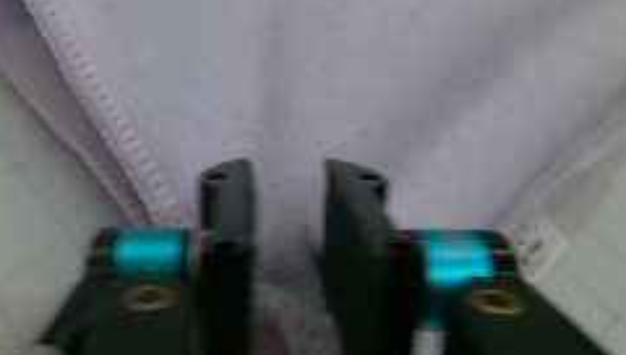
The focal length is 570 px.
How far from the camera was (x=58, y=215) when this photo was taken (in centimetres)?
12.1

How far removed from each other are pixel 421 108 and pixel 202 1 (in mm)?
66

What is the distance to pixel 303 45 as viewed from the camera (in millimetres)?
151

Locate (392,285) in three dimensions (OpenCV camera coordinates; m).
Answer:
(0.010, 0.014, 0.077)

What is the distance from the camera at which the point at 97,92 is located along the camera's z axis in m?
0.098

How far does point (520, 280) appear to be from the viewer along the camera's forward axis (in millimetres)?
79

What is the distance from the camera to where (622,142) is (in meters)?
0.205

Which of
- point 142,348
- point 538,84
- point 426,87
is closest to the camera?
point 142,348

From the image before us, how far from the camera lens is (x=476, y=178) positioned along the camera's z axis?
0.516 ft

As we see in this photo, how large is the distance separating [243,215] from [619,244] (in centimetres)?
13.5

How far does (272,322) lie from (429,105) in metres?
0.095

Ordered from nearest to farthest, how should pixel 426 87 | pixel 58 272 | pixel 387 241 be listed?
pixel 387 241 → pixel 58 272 → pixel 426 87

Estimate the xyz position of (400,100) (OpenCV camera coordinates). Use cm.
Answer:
(2.3, -2.1, 15.9)

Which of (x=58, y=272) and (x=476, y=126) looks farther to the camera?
(x=476, y=126)

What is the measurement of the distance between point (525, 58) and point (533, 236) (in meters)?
0.063

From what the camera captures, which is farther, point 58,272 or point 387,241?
point 58,272

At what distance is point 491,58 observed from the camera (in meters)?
0.186

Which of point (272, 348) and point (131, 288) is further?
point (272, 348)

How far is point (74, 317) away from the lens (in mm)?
67

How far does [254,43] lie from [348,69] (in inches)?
1.08

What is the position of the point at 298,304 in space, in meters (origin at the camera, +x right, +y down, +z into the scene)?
(-0.003, 0.021, 0.095)

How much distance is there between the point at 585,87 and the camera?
201 millimetres
